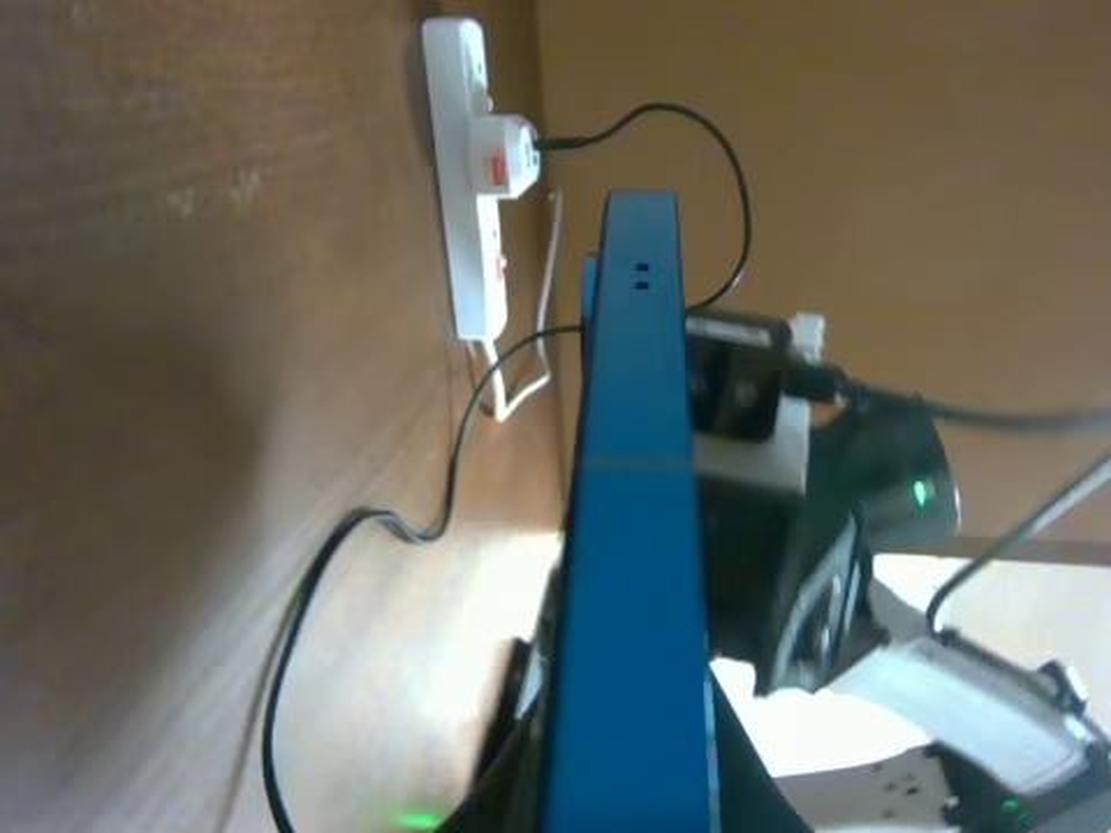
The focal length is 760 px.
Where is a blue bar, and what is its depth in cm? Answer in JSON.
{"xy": [630, 741], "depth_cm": 7.0}
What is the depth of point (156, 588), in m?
0.229
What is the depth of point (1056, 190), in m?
0.834
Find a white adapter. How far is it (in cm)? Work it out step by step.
Pixel: (487, 142)
Edges: (439, 182), (538, 172)
Span in pixels = √((538 − 439)² + (182 − 172)²) = 100 px
Actual span ≈ 6.4 cm
Distance = focal length × actual span / span in pixels = 760 × 6.4 / 100 = 48.6 cm
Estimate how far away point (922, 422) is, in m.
0.342
